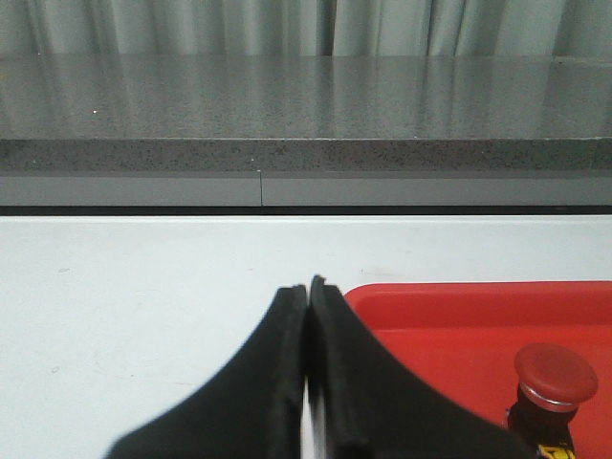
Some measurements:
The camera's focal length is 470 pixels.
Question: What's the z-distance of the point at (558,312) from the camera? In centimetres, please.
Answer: ~38 cm

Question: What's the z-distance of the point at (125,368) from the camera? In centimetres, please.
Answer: ~35 cm

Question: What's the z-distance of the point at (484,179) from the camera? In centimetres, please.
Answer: ~55 cm

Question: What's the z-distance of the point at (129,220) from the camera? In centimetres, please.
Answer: ~55 cm

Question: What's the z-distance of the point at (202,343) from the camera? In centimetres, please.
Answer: ~37 cm

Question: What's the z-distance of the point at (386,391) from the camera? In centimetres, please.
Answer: ~7 cm

